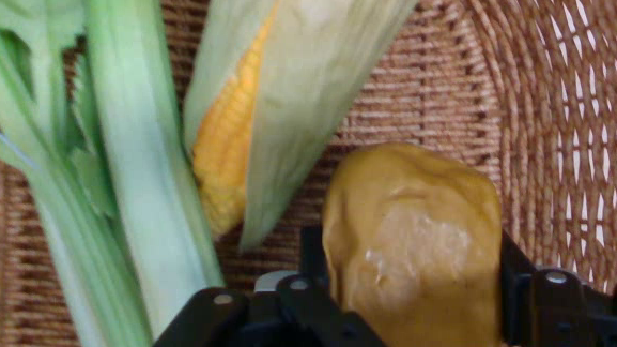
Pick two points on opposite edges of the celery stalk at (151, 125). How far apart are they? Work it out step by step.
Real size ≈ 2.3 cm
Edge pixels: (102, 136), (179, 119)
Apparent size = √((179 − 102)² + (136 − 119)²) = 79 px
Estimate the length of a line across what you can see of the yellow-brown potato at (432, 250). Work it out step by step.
Real size ≈ 4.4 cm
Edge pixels: (324, 252), (499, 250)
Apparent size = √((499 − 324)² + (252 − 250)²) = 175 px
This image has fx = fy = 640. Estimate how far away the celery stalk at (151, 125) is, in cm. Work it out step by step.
Distance = focal length × real size ÷ apparent size = 640 × 2.3 ÷ 79 = 18.6 cm
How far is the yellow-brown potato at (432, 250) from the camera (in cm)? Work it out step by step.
Distance = focal length × real size ÷ apparent size = 640 × 4.4 ÷ 175 = 16.1 cm
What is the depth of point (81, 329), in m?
0.203
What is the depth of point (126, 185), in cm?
19.1
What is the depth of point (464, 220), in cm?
16.2
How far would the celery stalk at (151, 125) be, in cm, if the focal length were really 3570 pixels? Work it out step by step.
Distance = focal length × real size ÷ apparent size = 3570 × 2.3 ÷ 79 = 103.9 cm
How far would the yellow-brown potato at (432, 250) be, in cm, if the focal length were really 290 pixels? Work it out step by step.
Distance = focal length × real size ÷ apparent size = 290 × 4.4 ÷ 175 = 7.3 cm
